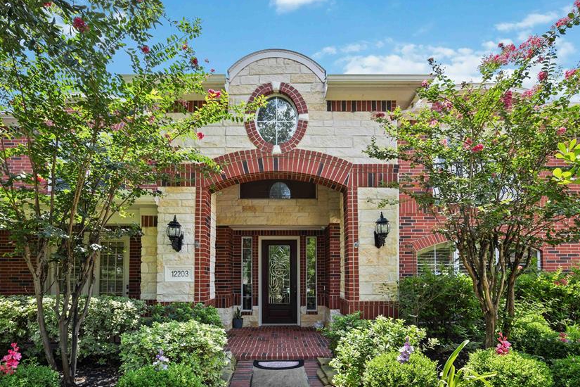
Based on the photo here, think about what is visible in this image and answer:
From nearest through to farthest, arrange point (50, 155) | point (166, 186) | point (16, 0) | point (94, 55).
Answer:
point (16, 0), point (94, 55), point (50, 155), point (166, 186)

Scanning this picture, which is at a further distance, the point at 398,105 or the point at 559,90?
the point at 398,105

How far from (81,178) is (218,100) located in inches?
90.1

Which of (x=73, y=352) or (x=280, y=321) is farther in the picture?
(x=280, y=321)

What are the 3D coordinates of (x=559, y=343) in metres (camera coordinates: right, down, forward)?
(3.34, 1.85, 4.79)

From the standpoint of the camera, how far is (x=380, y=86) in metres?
7.27

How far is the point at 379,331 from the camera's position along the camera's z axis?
16.0 feet

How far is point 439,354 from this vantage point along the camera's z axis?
5770 mm

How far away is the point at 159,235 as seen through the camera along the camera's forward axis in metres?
7.27

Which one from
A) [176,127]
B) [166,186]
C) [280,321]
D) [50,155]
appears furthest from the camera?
[280,321]

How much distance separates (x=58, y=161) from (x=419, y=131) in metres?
4.71

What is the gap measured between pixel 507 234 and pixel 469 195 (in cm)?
79

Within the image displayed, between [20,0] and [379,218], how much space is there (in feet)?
19.7

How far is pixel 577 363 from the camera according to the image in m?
3.97

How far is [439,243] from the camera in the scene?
342 inches

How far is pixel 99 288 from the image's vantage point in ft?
31.2

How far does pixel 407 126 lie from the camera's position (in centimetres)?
564

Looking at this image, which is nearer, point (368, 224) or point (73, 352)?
point (73, 352)

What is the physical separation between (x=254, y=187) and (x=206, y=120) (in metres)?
4.33

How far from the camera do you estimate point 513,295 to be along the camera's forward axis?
209 inches

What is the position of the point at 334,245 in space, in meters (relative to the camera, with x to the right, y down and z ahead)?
(1.05, 1.23, 9.14)

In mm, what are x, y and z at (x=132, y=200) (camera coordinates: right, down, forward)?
(-2133, 104, 5284)

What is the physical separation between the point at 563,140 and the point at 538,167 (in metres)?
0.40
